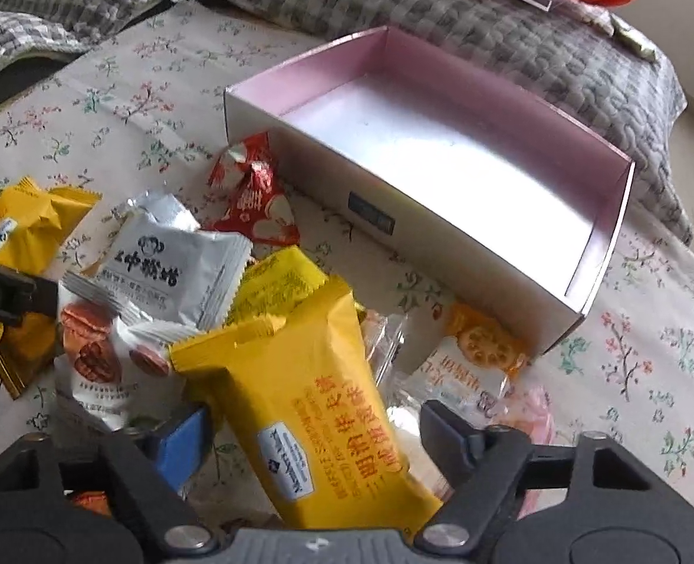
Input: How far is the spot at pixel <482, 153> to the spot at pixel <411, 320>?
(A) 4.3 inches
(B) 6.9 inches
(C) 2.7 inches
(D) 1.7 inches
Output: B
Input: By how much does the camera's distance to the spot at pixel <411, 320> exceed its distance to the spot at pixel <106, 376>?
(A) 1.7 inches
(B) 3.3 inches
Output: B
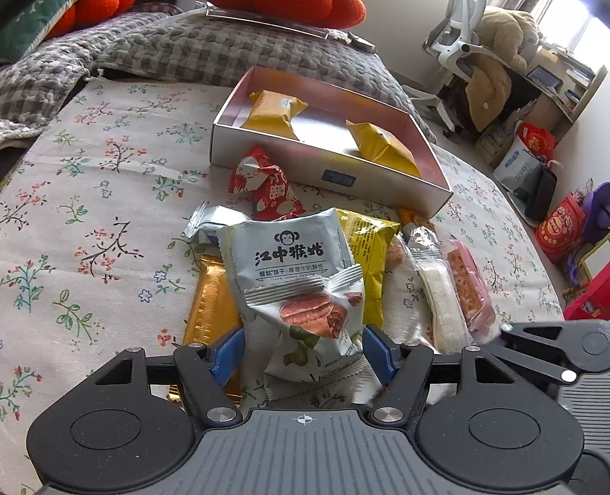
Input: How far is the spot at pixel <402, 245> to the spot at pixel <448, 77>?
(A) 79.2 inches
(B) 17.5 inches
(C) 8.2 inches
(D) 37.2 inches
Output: A
